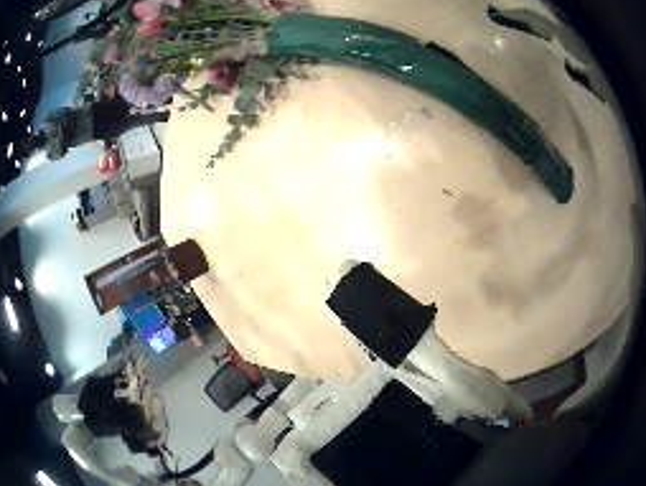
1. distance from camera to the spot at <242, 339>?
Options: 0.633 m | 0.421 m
0.633 m
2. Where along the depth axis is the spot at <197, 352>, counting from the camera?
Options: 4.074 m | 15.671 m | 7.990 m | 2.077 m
2.077 m
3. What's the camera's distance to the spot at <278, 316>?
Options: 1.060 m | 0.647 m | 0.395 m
0.395 m
